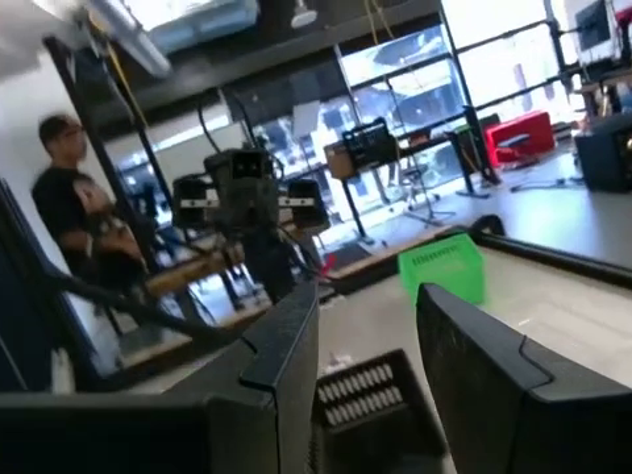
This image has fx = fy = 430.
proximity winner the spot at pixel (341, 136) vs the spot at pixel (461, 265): The spot at pixel (461, 265)
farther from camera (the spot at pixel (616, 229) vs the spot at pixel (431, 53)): The spot at pixel (431, 53)
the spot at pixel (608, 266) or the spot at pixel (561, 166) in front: The spot at pixel (608, 266)
